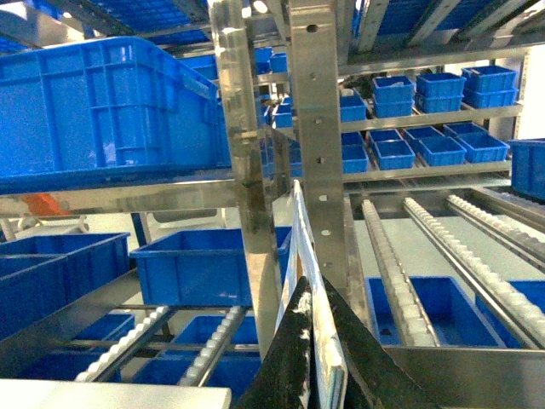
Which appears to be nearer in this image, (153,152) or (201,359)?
(153,152)

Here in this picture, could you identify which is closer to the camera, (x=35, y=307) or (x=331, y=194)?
(x=331, y=194)

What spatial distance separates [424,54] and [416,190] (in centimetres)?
42.0

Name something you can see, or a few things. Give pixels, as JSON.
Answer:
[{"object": "flat white strip", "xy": [111, 396]}, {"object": "thin pale sheet", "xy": [300, 221]}]

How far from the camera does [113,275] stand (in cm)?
121.7

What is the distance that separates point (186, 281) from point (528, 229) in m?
0.94

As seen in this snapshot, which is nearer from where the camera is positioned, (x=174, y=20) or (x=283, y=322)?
(x=283, y=322)

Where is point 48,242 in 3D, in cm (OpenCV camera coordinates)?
(-91.8, 12.0, 134.0)

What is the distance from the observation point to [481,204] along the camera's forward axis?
1.10 meters

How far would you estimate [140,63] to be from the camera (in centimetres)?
42.9

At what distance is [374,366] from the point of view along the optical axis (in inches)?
2.55

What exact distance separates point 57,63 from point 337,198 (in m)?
0.39

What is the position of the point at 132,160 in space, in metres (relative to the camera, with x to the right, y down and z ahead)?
(-0.191, -0.066, 0.438)

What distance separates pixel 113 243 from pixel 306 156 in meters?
1.03

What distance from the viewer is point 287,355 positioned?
6.7 centimetres

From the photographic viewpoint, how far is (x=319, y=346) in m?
0.07

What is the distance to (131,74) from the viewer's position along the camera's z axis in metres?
0.42

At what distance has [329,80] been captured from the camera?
0.40 metres
